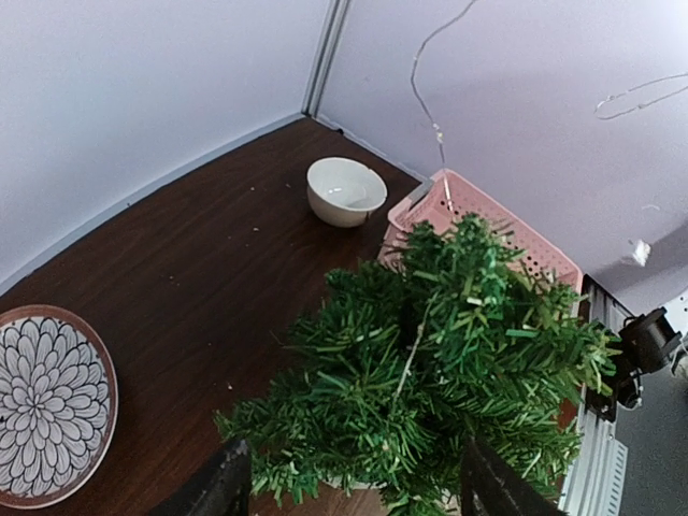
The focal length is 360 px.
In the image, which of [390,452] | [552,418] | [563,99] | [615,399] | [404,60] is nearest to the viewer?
[390,452]

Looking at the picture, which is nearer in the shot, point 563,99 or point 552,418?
point 552,418

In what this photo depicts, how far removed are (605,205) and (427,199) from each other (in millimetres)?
357

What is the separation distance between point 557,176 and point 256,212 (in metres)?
0.54

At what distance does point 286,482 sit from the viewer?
169 millimetres

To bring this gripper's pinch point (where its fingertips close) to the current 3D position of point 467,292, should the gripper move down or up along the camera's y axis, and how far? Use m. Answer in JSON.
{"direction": "up", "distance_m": 0.045}

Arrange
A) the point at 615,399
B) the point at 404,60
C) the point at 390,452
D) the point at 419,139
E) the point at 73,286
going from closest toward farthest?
1. the point at 390,452
2. the point at 73,286
3. the point at 615,399
4. the point at 404,60
5. the point at 419,139

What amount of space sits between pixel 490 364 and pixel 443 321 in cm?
3.6

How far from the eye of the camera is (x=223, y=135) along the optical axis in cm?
58.9

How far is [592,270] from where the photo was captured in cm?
64.8

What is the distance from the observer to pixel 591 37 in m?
0.42

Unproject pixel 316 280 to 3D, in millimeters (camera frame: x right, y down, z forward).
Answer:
(-47, 14, 460)

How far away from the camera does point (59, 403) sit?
25.7 centimetres

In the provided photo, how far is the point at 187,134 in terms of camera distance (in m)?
0.51

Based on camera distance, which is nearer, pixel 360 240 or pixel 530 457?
pixel 530 457

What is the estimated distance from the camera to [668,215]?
0.50m

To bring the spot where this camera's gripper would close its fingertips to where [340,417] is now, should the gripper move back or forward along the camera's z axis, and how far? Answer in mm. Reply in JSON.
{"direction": "forward", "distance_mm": 47}

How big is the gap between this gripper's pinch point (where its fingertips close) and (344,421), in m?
0.05

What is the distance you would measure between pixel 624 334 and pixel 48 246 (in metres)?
0.84

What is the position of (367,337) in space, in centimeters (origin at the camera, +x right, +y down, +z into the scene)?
(0.6, 3.0, 15.8)

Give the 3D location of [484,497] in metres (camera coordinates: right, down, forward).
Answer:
(0.032, 0.056, 0.073)

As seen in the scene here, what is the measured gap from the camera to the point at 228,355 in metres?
0.36

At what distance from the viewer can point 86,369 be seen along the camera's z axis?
0.935 ft

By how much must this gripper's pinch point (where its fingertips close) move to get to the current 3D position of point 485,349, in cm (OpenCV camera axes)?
(5.1, -2.1, 4.3)

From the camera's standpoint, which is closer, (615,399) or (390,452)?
(390,452)

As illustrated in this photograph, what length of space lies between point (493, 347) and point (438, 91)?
2.001 ft
